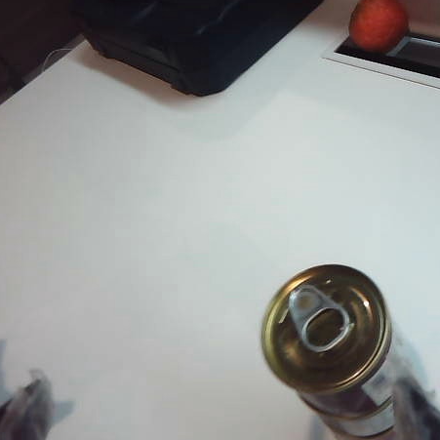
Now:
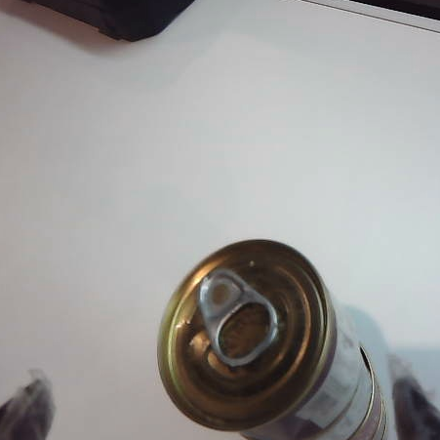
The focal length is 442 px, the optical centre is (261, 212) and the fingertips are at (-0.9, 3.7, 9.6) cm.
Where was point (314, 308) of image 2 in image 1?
[376, 314]
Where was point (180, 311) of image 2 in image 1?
[274, 313]
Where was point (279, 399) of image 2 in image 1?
[349, 375]
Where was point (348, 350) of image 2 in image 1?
[398, 348]
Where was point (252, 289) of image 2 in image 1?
[329, 299]
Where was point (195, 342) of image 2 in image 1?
[286, 335]
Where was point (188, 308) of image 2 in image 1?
[280, 311]
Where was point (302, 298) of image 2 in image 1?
[367, 306]
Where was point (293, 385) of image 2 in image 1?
[359, 366]
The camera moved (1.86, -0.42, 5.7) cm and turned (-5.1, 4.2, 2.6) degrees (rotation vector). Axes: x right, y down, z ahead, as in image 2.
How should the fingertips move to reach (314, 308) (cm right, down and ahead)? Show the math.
Same point in image 1: (376, 314)
Lens distortion: small
With the camera's turn undone = (376, 314) rotated by (5.1, -4.2, -2.6) degrees = (344, 268)
Disparity in y = 268 − 308 = -40 px
Pixels from centre = 268 − 212 = 56 px
Depth = (focal length × move down − pixels from centre × move ahead) / disparity = (442 × (-0.42) − 56 × 5.7) / (-40) = (-185.64 − 319.2) / (-40) = -504.84 / (-40) = 12.6 cm
Right of the camera = (x − centre x) × depth / focal length = (314 − 261) × 12.6 / 442 = 1.5 cm
Down from the camera = (y − centre y) × depth / focal length = (308 − 212) × 12.6 / 442 = 2.7 cm
From the fingertips = (right, down, depth) − fingertips = (1.5, 2.7, 12.6) − (-0.9, 3.7, 9.6) = (2.4, -1.0, 3.0) cm
Between the fingers? no
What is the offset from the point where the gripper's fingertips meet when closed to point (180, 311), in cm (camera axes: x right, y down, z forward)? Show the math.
Same point in image 1: (274, 313)
Lens distortion: small
With the camera's turn undone = (274, 313) rotated by (5.1, -4.2, -2.6) degrees = (245, 272)
Disparity in x = 245 − 180 = 65 px
Pixels from centre = 245 − 261 = -16 px
Depth = (focal length × move right − pixels from centre × move ahead) / disparity = (442 × 1.86 − (-16) × 5.7) / 65 = (822.12 − (-91.2)) / 65 = 913.32 / 65 = 14.1 cm
Right of the camera = (x − centre x) × depth / focal length = (180 − 261) × 14.1 / 442 = -2.6 cm
Down from the camera = (y − centre y) × depth / focal length = (311 − 212) × 14.1 / 442 = 3.2 cm
From the fingertips = (right, down, depth) − fingertips = (-2.6, 3.2, 14.1) − (-0.9, 3.7, 9.6) = (-1.7, -0.5, 4.5) cm
Between the fingers? no
